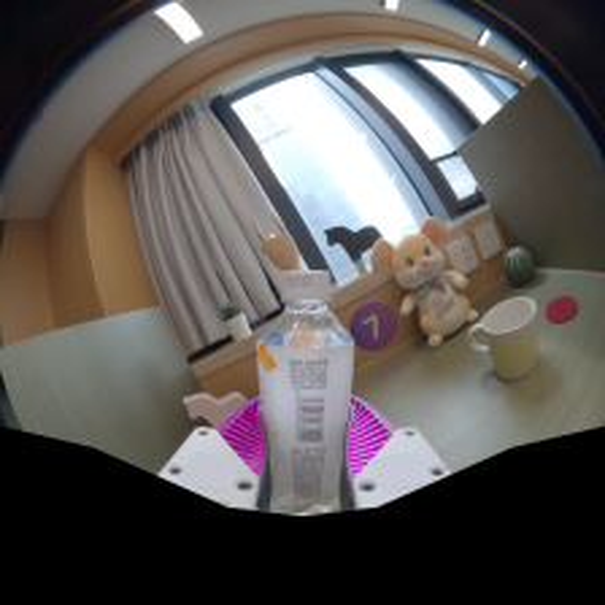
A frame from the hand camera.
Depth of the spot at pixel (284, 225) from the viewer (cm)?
103.2 centimetres.
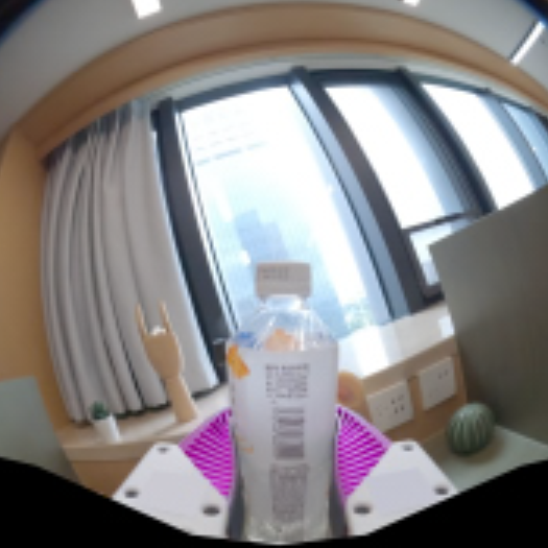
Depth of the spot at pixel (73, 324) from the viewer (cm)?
70.6 centimetres.
